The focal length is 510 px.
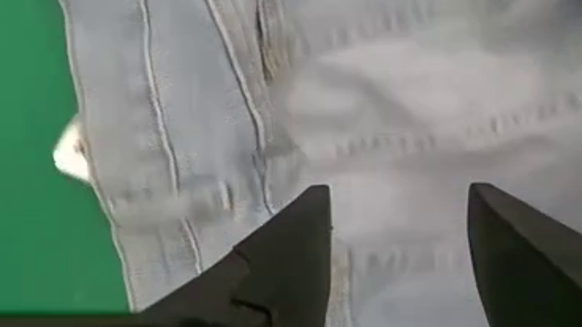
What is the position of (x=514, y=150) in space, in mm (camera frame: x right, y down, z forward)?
(113, -6, 249)

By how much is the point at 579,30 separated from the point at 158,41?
0.197 m

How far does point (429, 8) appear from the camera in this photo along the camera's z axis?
25.6 centimetres

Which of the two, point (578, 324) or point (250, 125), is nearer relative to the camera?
point (578, 324)

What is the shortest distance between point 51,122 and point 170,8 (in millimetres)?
79

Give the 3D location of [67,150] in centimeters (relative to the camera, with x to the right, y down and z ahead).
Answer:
(-10.5, -0.7, 25.7)

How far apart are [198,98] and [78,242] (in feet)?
0.299

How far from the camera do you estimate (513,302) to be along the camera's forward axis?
0.083 metres

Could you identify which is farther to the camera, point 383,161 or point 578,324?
point 383,161

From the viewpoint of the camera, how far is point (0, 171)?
0.254 metres

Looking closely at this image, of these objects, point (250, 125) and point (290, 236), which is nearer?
point (290, 236)

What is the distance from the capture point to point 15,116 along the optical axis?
0.254 m

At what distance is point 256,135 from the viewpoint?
0.816ft

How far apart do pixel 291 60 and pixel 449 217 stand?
0.113 m

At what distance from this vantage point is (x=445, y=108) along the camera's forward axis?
0.838ft

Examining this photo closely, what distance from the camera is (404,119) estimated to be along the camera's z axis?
0.837 feet

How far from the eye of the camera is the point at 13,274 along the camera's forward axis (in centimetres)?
25.7

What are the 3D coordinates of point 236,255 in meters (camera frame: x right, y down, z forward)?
(-0.008, 0.013, 0.076)

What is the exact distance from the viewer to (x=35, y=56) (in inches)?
10.01

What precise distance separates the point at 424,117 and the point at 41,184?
0.616ft

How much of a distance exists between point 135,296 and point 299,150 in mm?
107
